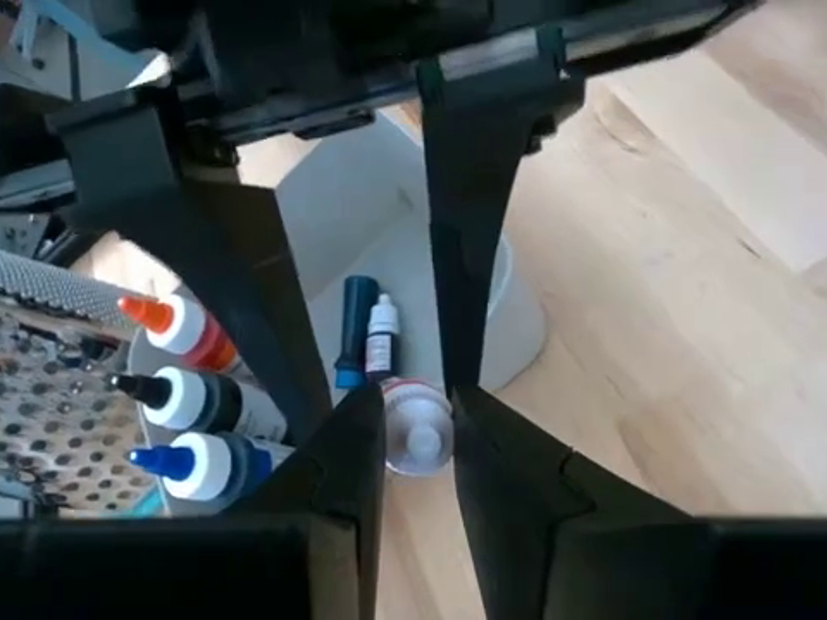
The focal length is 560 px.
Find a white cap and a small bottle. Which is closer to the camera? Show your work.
White cap: pixel (174, 415), depth ≈ 25.4 cm
Small bottle: pixel (385, 321), depth ≈ 31.1 cm
Compare the depths: 25.4 < 31.1
Answer: white cap
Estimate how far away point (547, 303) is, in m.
0.281
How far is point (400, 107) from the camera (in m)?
0.382
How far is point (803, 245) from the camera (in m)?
0.230
